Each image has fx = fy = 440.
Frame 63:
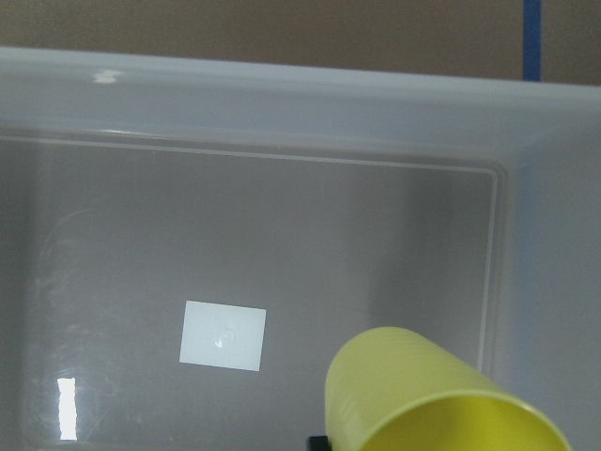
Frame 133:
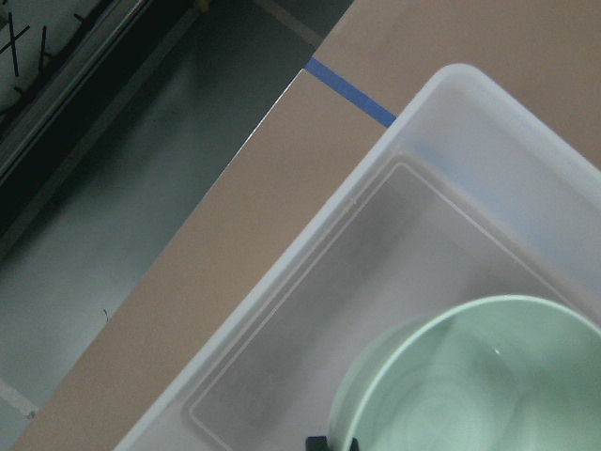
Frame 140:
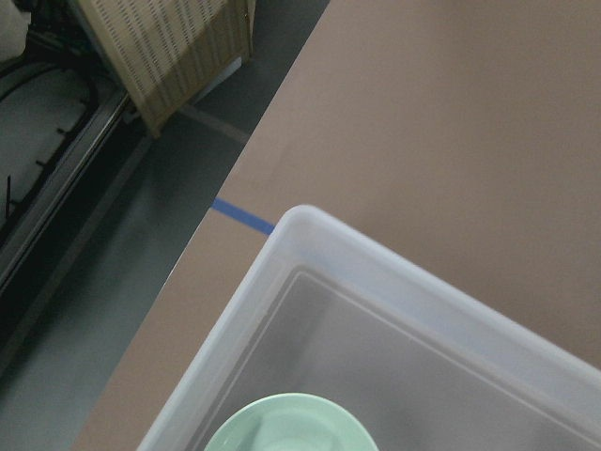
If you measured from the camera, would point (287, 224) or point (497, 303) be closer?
point (287, 224)
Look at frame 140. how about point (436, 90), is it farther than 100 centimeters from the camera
No.
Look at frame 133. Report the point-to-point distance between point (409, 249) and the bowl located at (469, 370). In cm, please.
8.3
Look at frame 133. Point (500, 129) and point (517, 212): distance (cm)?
8.8
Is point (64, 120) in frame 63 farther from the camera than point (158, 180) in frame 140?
No.
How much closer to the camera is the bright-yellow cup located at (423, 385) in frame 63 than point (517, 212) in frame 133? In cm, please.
11.6
